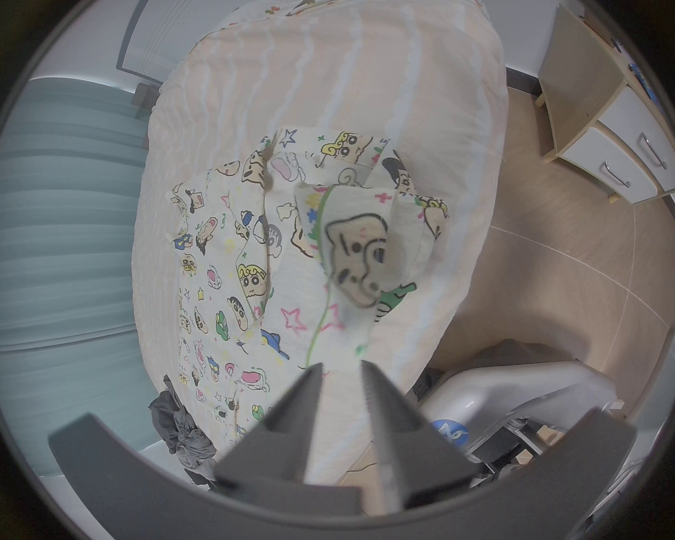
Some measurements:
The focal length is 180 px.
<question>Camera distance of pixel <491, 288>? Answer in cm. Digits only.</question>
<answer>43.4</answer>
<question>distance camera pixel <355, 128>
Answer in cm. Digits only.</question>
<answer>15.1</answer>
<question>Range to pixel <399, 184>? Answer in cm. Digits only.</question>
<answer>12.6</answer>
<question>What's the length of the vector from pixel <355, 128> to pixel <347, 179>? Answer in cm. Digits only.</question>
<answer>5.8</answer>
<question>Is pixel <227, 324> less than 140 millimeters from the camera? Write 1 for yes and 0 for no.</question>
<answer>0</answer>
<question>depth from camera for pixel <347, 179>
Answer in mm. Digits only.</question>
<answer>154</answer>
